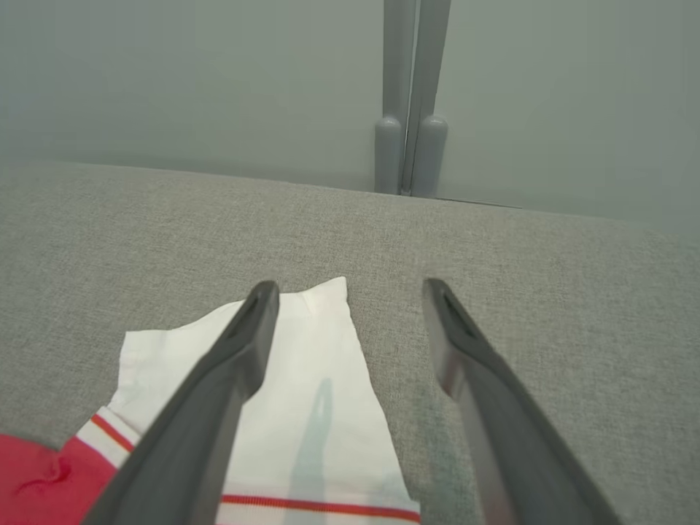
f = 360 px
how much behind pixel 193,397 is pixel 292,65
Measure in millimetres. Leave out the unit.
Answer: 373
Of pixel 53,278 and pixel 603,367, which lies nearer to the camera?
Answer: pixel 603,367
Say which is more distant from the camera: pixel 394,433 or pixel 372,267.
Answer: pixel 372,267
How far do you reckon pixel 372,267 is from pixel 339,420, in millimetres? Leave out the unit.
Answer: 90
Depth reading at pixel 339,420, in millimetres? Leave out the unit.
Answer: 170
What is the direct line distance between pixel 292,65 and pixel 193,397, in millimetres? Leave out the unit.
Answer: 464
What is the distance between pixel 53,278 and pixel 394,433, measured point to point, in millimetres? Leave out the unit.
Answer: 228
